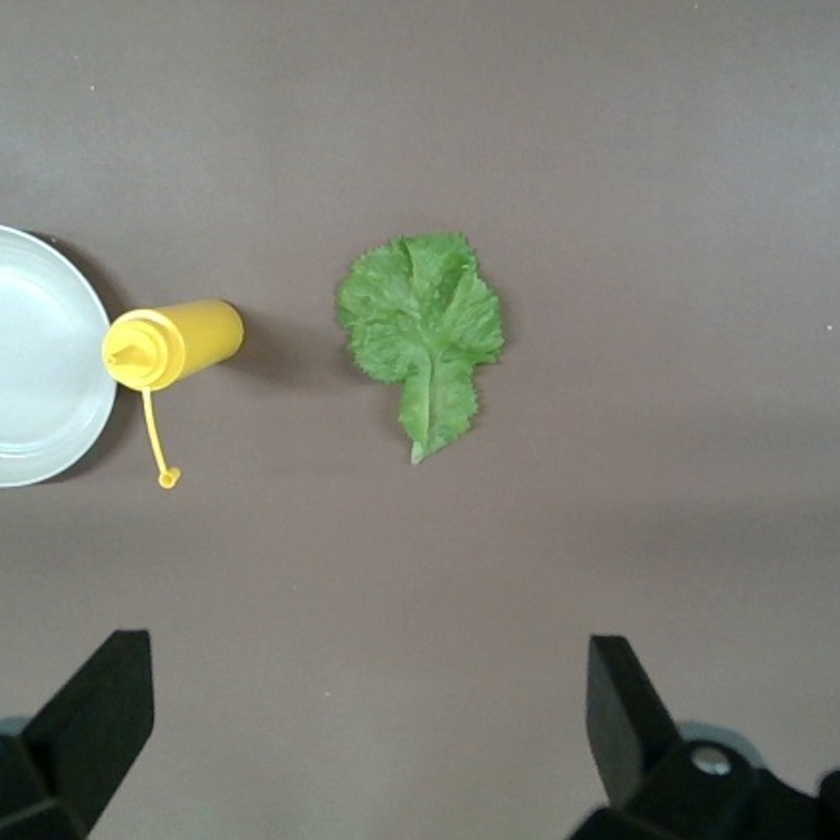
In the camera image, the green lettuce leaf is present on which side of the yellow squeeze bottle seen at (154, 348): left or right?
Right.
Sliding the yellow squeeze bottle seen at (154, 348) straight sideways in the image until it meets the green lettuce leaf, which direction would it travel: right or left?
Right.
